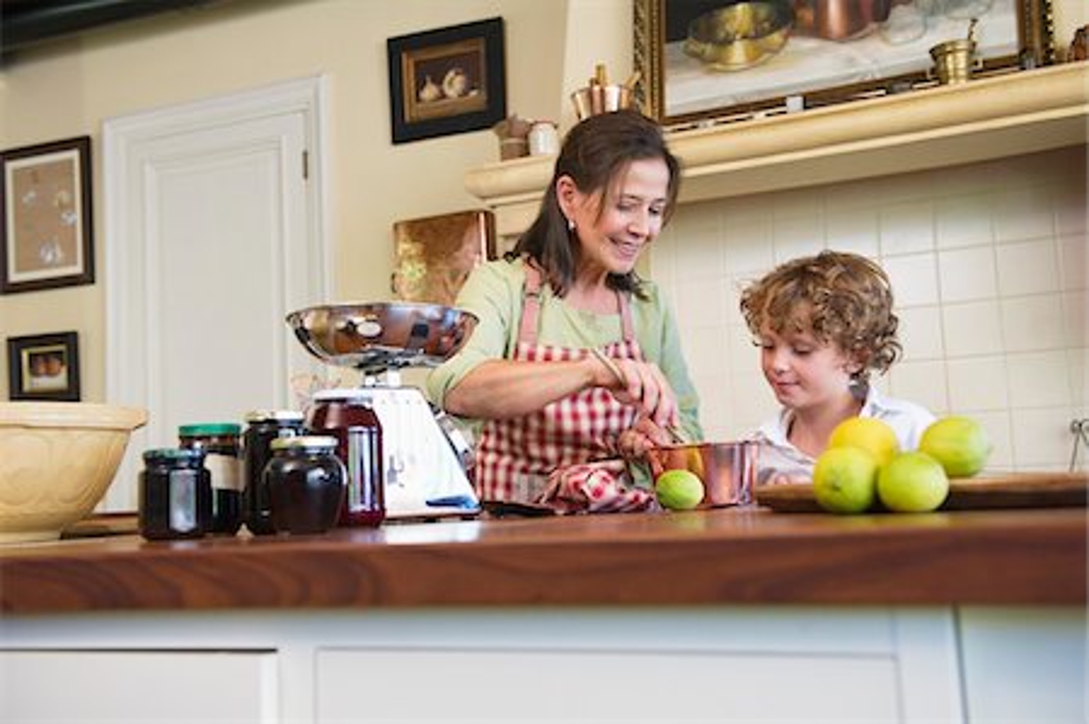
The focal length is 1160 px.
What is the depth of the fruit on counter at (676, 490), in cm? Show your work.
Endpoints: (654, 490), (704, 490)
Real size ≈ 4.9 cm
Size in pixels = 704 - 654 = 50 px
Distance = focal length × real size / size in pixels = 1160 × 4.9 / 50 = 113.7 cm
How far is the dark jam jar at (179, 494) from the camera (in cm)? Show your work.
Endpoints: (174, 448), (174, 539)
Real size ≈ 7.9 cm
Size in pixels = 539 - 448 = 91 px
Distance = focal length × real size / size in pixels = 1160 × 7.9 / 91 = 100.7 cm
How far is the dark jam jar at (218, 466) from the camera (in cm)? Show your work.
Endpoints: (213, 422), (214, 534)
Real size ≈ 10.4 cm
Size in pixels = √((214 - 213)² + (534 - 422)²) = 112 px
Distance = focal length × real size / size in pixels = 1160 × 10.4 / 112 = 107.7 cm
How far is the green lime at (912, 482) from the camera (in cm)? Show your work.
Endpoints: (875, 482), (949, 481)
Real size ≈ 5.0 cm
Size in pixels = √((949 - 875)² + (482 - 481)²) = 74 px
Distance = focal length × real size / size in pixels = 1160 × 5.0 / 74 = 78.4 cm
